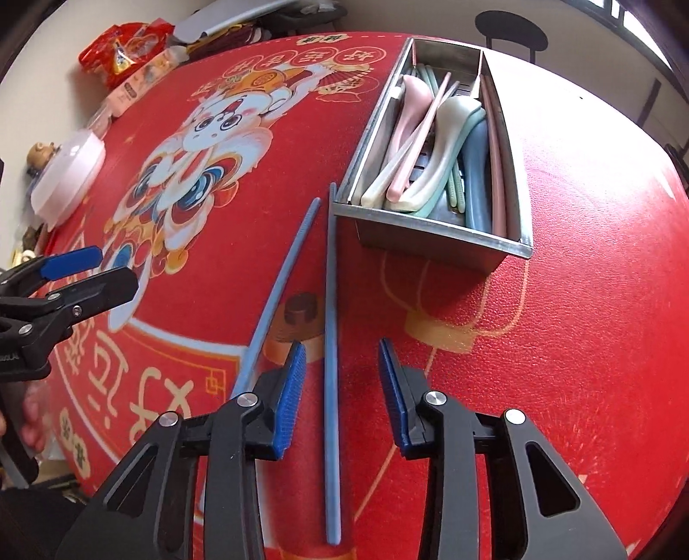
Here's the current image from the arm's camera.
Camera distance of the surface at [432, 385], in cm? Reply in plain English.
Looking through the camera, the surface at [432, 385] is about 12.3cm away.
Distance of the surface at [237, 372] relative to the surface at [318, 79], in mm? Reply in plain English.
In the real scene, the surface at [318, 79] and the surface at [237, 372] are separated by 318mm, point to point.
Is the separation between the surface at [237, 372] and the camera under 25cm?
yep
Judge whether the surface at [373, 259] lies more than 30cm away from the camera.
nope
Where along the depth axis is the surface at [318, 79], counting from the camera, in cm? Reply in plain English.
Looking through the camera, the surface at [318, 79] is about 24.7cm away.
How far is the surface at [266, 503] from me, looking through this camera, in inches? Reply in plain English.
The surface at [266, 503] is at a depth of 4.4in.
